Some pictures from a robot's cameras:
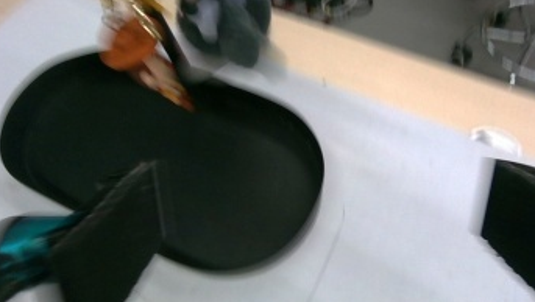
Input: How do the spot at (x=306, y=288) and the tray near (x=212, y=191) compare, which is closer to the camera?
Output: the spot at (x=306, y=288)
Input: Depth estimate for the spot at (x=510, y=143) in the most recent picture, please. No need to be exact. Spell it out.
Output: twenty-eight centimetres
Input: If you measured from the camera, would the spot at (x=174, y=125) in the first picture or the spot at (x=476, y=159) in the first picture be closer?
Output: the spot at (x=476, y=159) in the first picture
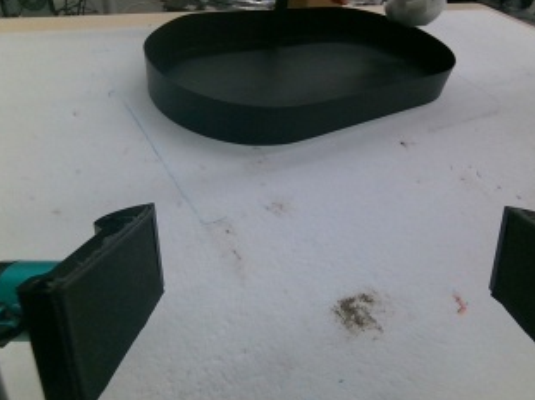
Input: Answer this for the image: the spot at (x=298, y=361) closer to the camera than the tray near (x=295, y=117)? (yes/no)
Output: yes
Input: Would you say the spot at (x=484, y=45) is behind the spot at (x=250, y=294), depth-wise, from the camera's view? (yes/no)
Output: yes
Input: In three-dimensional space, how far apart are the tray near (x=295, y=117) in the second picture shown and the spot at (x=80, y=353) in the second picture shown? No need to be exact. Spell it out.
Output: twenty-one centimetres
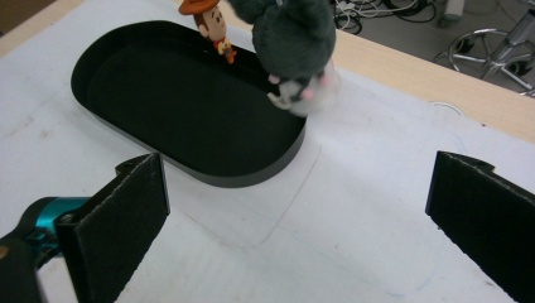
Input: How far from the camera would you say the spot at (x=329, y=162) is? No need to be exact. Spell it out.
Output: twenty-eight centimetres
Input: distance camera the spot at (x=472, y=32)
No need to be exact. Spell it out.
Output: one hundred two centimetres
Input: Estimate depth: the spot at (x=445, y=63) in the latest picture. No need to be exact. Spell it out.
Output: one hundred eight centimetres
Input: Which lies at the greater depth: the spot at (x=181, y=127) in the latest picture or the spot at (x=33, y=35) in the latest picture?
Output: the spot at (x=33, y=35) in the latest picture
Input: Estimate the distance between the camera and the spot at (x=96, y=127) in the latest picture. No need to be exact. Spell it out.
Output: thirty-two centimetres
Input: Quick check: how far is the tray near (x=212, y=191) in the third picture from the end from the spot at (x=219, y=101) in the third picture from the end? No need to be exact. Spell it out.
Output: nine centimetres
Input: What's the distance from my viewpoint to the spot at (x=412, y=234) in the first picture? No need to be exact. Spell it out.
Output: twenty-five centimetres
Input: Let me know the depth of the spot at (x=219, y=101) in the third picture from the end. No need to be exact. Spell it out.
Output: thirty-two centimetres
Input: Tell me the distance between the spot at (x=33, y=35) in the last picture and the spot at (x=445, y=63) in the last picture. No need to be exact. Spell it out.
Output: one hundred twenty-seven centimetres
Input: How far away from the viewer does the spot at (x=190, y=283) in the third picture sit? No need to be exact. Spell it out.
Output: twenty-three centimetres
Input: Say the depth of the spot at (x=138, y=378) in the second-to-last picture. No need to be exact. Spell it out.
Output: fourteen centimetres
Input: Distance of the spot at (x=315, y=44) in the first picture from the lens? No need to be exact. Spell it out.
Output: thirty-seven centimetres
